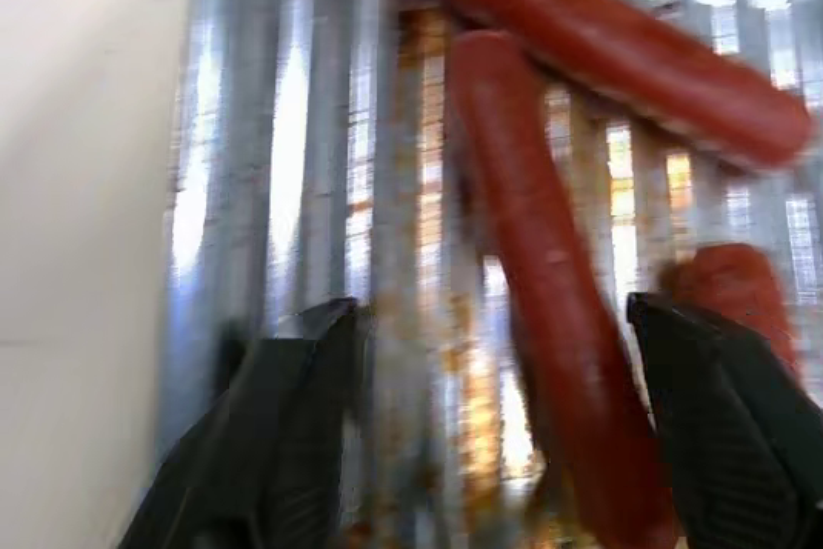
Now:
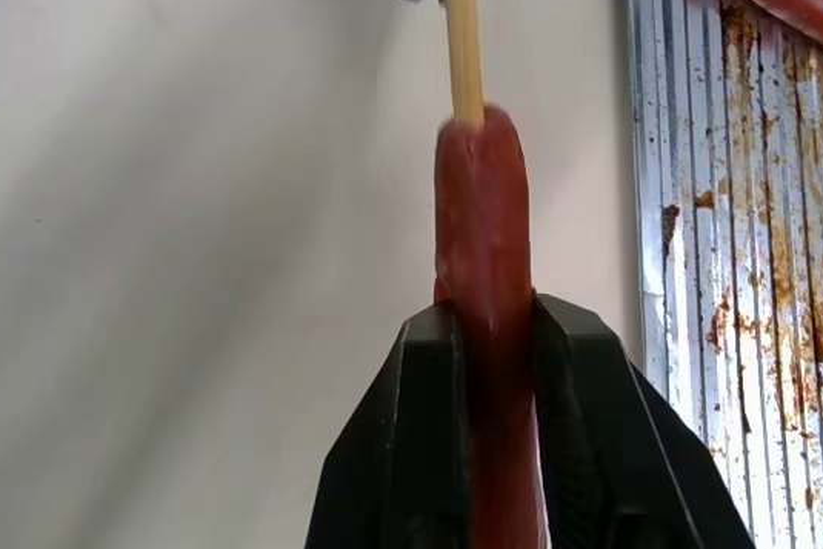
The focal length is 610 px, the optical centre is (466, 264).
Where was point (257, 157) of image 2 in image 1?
out of view
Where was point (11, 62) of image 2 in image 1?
out of view
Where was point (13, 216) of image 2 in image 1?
out of view
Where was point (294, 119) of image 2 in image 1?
out of view
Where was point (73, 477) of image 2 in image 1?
out of view
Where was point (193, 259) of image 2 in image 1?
out of view
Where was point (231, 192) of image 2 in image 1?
out of view
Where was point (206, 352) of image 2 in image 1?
out of view
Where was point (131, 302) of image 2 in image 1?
out of view
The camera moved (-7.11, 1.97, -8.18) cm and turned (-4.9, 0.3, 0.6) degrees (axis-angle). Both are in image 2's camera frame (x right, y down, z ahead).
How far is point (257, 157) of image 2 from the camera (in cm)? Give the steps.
Match in image 1: out of view, so can't triangulate
Estimated depth ≈ 17.0 cm
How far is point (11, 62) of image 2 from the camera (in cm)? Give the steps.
Match in image 1: out of view, so can't triangulate
Estimated depth ≈ 16.2 cm
